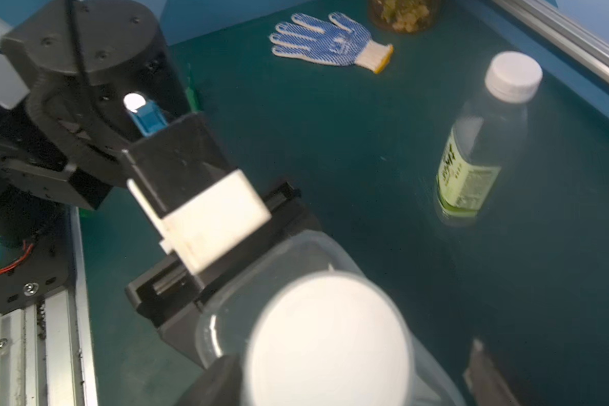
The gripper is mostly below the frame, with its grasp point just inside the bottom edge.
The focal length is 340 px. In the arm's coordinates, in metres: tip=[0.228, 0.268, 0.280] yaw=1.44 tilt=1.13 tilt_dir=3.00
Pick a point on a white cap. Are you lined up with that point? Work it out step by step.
White cap: pixel (512, 80)
Going straight down, the gripper lands at: (370, 379)
Gap right in the image ≈ 0.122 m
Gap up in the image ≈ 0.214 m
Image right, in the arm's axes = (cos(yaw), sin(yaw)) = (cos(1.44), sin(1.44)) = (0.130, 0.991)
Image up, in the arm's axes = (-sin(yaw), cos(yaw)) = (-0.991, 0.130)
Move = gap right · image right + gap up · image up = 0.122 · (0.130, 0.991) + 0.214 · (-0.991, 0.130) = (-0.196, 0.149) m
Goal = tip + move = (0.228, 0.268) + (-0.196, 0.149) = (0.032, 0.417) m
Distance to move = √((-0.196)² + 0.149²) = 0.246 m
Lined up (within 0.02 m)? 0.246 ≥ 0.02, so no
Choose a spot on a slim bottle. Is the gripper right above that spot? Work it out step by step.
Slim bottle: pixel (489, 133)
Going straight down, the gripper lands at: (370, 379)
Gap right in the image ≈ 0.118 m
Gap up in the image ≈ 0.206 m
Image right, in the arm's axes = (cos(yaw), sin(yaw)) = (cos(1.44), sin(1.44)) = (0.130, 0.991)
Image up, in the arm's axes = (-sin(yaw), cos(yaw)) = (-0.991, 0.130)
Move = gap right · image right + gap up · image up = 0.118 · (0.130, 0.991) + 0.206 · (-0.991, 0.130) = (-0.189, 0.144) m
Goal = tip + move = (0.228, 0.268) + (-0.189, 0.144) = (0.039, 0.412) m
Distance to move = √((-0.189)² + 0.144²) = 0.238 m
Lined up (within 0.02 m)? 0.238 ≥ 0.02, so no
